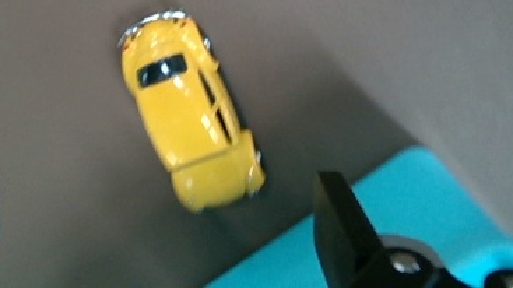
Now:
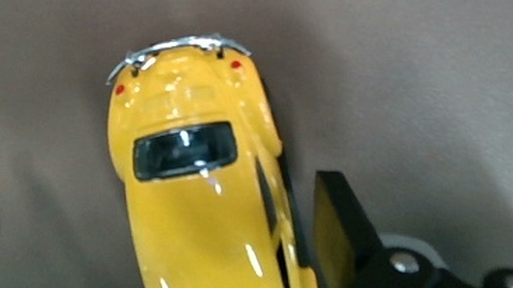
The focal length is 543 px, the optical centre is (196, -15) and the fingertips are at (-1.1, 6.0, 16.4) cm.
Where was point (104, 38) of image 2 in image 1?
[109, 17]
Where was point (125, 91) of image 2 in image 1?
[128, 48]
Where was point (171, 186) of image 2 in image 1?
[156, 89]
